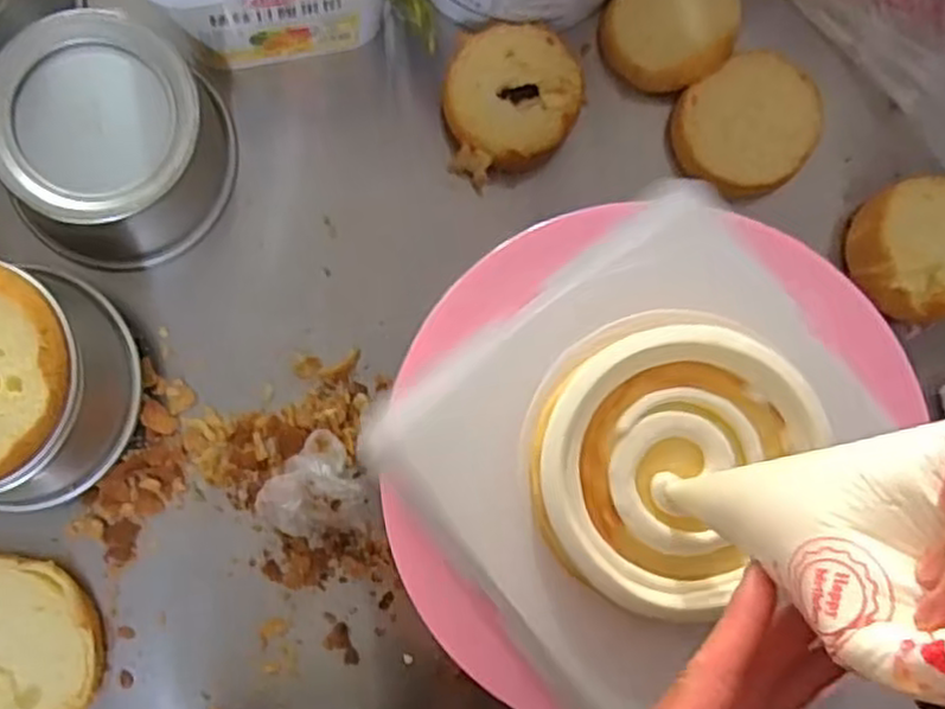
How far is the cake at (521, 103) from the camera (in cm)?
56.0
